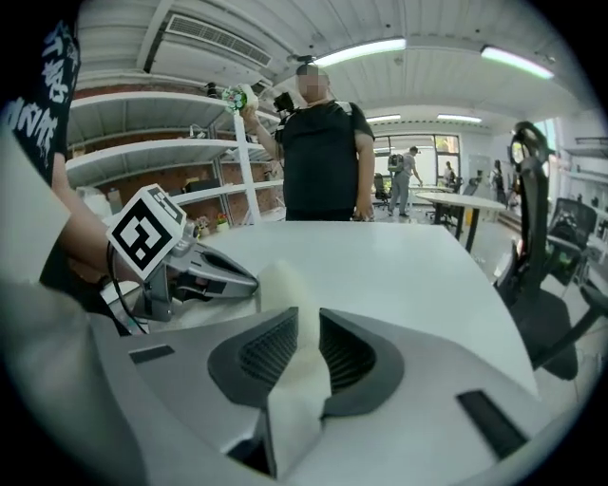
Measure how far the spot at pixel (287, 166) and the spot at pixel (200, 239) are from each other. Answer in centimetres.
106.5 centimetres.
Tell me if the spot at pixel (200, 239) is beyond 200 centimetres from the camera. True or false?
False.
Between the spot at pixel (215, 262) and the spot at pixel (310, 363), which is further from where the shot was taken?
The spot at pixel (215, 262).
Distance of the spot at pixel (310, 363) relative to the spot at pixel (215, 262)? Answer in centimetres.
18.7 centimetres.
